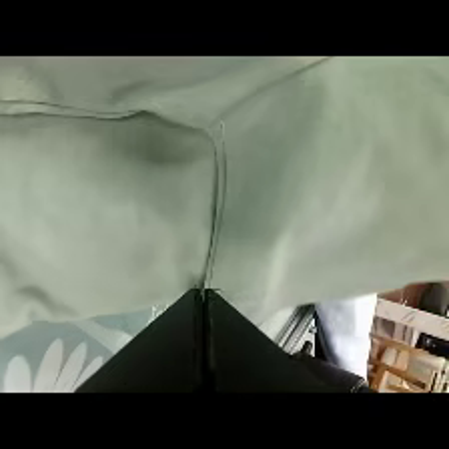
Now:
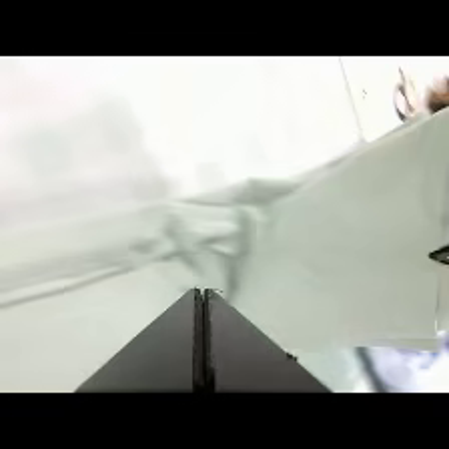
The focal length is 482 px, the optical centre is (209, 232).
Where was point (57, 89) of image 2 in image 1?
out of view
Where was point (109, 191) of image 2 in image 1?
out of view
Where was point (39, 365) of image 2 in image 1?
out of view
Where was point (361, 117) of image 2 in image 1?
out of view
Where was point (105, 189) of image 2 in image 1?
out of view
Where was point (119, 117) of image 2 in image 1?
out of view
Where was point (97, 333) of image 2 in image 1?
out of view
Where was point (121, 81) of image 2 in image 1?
out of view
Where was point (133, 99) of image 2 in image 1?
out of view
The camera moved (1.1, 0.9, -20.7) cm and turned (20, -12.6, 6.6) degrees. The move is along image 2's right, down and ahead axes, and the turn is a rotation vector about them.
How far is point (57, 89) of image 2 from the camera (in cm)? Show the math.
In image 1: out of view, so can't triangulate
Estimated depth ≈ 34.1 cm
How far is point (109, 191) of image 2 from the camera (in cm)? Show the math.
In image 1: out of view, so can't triangulate
Estimated depth ≈ 37.8 cm
